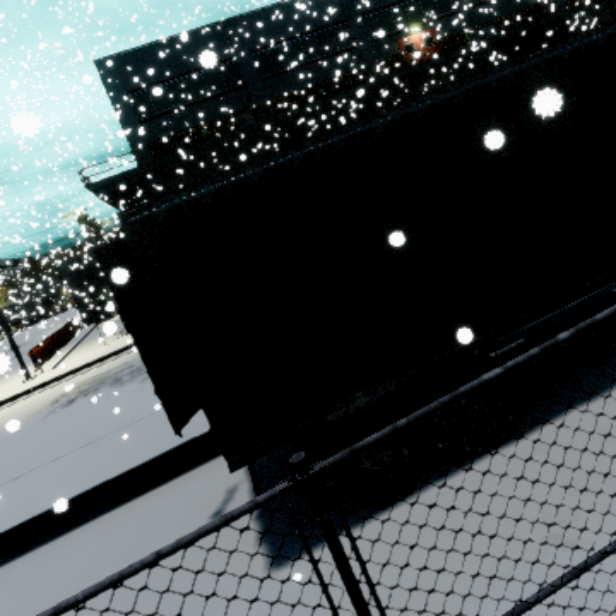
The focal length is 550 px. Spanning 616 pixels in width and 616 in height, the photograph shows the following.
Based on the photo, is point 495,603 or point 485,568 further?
point 485,568

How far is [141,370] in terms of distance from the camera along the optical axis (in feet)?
59.0

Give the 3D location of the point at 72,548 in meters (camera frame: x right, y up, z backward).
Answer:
(-3.41, -3.39, -8.45)

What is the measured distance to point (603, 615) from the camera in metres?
3.69

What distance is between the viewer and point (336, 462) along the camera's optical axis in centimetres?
234

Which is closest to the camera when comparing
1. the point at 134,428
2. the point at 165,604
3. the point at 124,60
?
the point at 165,604

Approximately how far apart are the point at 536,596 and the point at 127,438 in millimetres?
9249

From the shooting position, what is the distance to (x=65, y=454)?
37.1 feet

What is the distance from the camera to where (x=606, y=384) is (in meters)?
6.75

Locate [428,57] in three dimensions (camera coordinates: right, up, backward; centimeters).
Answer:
(832, 1748, -3581)

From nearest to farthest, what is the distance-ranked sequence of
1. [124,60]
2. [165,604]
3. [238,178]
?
[238,178] < [165,604] < [124,60]

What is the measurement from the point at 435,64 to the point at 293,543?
32.9 metres

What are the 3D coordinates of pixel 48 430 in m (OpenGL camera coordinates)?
(-6.92, -3.11, -15.18)

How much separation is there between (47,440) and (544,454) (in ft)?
40.3

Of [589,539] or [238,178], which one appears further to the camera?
[238,178]

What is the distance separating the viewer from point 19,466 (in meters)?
13.0

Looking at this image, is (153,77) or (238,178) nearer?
(238,178)

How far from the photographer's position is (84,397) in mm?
17387

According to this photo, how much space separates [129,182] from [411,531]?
30.6 metres

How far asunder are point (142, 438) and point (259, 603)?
17.4 feet

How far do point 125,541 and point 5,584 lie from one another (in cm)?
188

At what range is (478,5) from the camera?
3628 centimetres

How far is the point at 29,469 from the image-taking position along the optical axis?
11.2 meters
